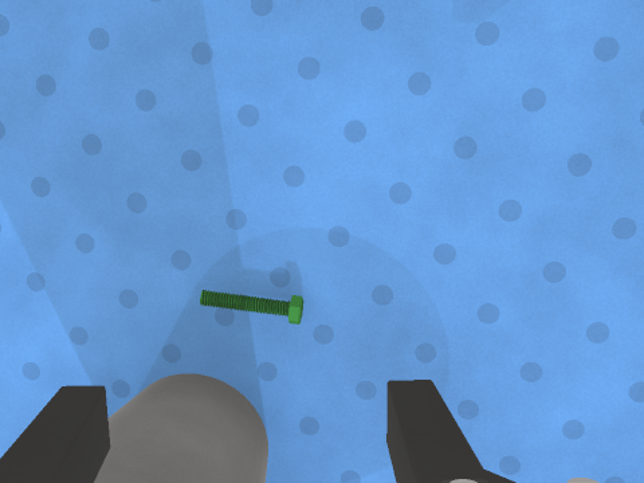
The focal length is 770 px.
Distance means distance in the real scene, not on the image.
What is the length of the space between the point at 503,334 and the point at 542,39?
10.1 centimetres

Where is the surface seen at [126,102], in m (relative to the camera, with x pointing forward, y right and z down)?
(0.270, -0.069, -0.049)

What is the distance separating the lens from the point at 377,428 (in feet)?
0.946

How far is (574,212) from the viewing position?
26.2 centimetres

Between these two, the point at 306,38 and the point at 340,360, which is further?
the point at 340,360

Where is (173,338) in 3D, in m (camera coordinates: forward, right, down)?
(0.289, -0.056, 0.037)

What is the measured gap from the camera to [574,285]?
268 millimetres

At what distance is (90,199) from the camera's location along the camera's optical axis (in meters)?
0.279

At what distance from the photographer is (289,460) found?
11.63 inches

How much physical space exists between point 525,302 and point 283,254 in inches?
3.38

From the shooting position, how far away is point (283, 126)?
26.6cm

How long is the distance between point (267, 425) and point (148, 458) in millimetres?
85

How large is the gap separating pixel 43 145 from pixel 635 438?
0.777ft

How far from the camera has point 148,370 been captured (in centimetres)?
29.3

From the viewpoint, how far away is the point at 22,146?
27.7cm

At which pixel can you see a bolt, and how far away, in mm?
(255,305), 275 mm

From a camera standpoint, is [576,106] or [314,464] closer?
[576,106]
